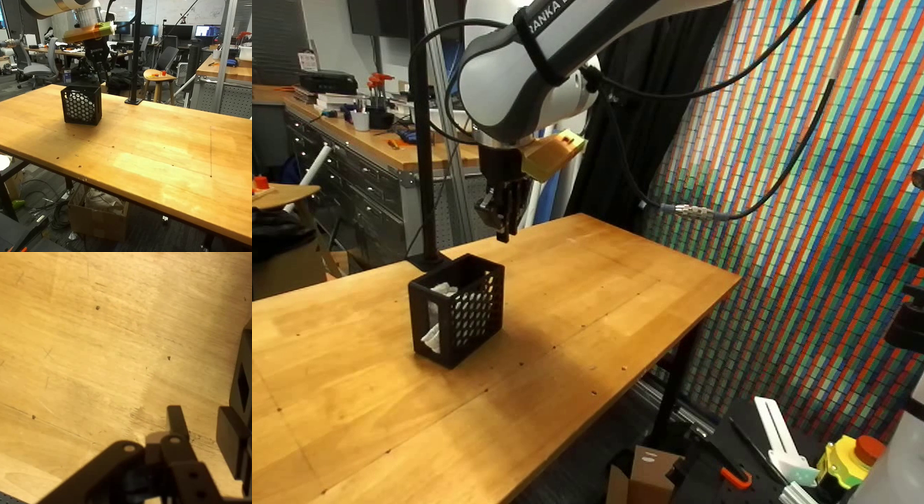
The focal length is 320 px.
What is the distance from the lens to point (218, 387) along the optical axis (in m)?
0.34

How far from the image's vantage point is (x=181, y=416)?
5.99 inches

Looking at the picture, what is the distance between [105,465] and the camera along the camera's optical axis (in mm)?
109

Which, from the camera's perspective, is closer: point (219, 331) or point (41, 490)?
point (219, 331)

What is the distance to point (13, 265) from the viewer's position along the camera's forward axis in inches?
13.81

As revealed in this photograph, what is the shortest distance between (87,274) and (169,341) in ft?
0.36

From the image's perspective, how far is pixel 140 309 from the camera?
33.0 cm

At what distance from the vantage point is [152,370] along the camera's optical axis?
0.35m

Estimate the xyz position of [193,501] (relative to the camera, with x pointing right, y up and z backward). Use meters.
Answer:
(0.018, -0.033, -0.084)

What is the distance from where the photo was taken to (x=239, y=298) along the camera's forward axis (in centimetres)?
30.0

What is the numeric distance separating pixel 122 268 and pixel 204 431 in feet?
0.66

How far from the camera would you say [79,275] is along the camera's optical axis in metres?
0.34

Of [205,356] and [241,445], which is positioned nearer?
[241,445]

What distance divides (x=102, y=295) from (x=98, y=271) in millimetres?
24

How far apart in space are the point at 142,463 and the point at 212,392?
0.24 metres

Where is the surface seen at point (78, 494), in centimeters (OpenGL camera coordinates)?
(-1.4, -3.5, -9.5)

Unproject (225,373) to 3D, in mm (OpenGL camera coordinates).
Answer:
(105, 5, -330)

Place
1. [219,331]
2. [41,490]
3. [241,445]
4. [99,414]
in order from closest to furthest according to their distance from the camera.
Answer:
[241,445] < [219,331] < [99,414] < [41,490]

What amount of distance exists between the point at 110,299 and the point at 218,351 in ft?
0.41

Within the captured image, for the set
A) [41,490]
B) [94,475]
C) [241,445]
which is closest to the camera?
[94,475]

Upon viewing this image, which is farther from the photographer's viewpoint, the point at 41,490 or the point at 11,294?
the point at 41,490

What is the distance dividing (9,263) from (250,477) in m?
0.33

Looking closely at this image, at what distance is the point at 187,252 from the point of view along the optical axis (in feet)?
0.98
